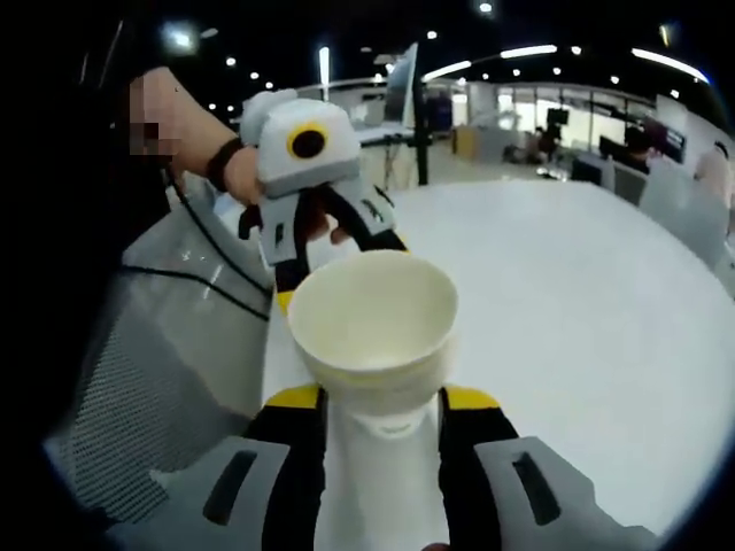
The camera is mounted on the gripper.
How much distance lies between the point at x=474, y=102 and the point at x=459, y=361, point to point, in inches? 216.0 inches.
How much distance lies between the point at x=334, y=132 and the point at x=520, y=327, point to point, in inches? 9.5 inches.
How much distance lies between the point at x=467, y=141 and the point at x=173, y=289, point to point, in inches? 196.3 inches.
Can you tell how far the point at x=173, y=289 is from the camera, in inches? 7.0 inches.
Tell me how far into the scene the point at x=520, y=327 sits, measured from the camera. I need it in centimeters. 21.7 centimeters.
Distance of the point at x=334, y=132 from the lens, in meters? 0.141 meters.
